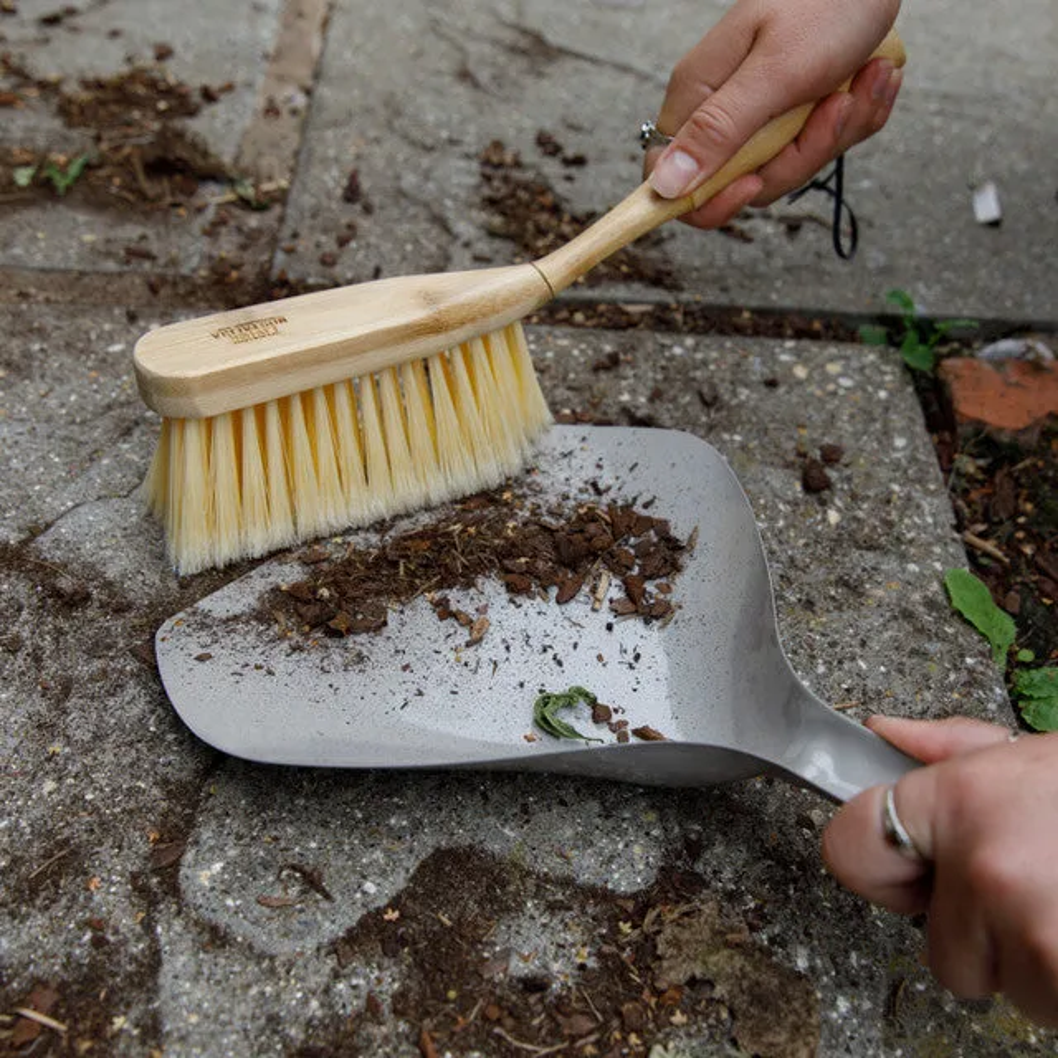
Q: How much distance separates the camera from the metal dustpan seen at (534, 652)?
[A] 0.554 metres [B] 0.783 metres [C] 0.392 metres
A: [A]
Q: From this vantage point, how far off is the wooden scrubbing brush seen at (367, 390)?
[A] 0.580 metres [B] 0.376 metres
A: [A]
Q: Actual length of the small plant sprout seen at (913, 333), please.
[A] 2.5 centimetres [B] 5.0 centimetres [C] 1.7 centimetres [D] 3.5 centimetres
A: [B]
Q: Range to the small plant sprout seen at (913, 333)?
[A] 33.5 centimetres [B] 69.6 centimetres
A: [B]
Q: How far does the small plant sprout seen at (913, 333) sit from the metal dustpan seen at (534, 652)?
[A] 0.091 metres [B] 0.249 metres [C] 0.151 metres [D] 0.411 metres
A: [B]
